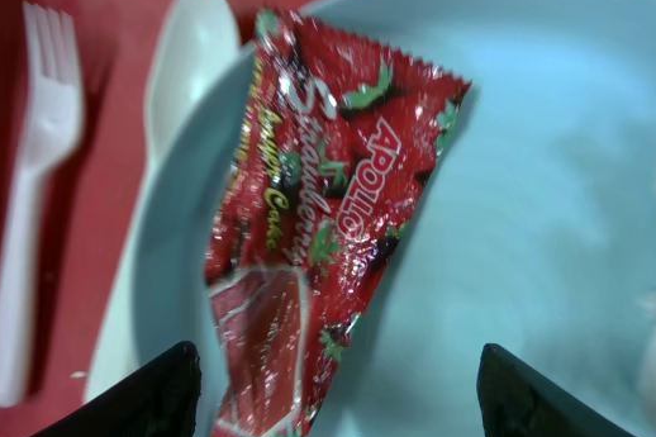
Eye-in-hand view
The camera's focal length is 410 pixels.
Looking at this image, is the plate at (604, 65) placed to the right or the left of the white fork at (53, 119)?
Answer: right
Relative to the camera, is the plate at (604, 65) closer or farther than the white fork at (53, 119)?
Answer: closer
